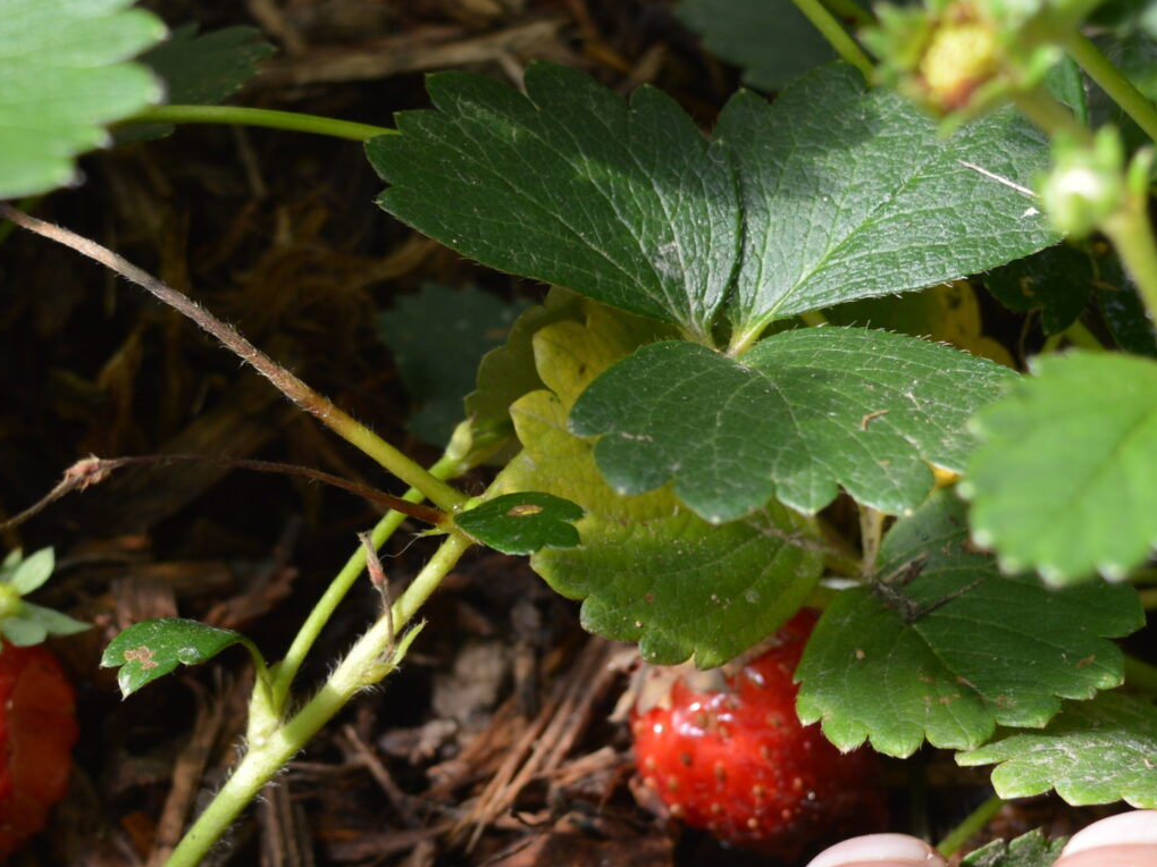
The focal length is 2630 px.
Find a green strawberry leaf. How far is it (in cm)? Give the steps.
Location: (713, 199)
Endpoints: (382, 175), (1033, 210)
Span in the image = sqrt((1033 - 382)^2 + (210 - 175)^2) = 652 px
Physical span ≈ 6.2 cm
Distance from the camera = focal length * physical span / span in the image = 2630 * 6.2 / 652 = 25.0 cm
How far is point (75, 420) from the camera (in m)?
0.318
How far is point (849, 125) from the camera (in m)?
0.248
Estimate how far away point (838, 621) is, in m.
0.251
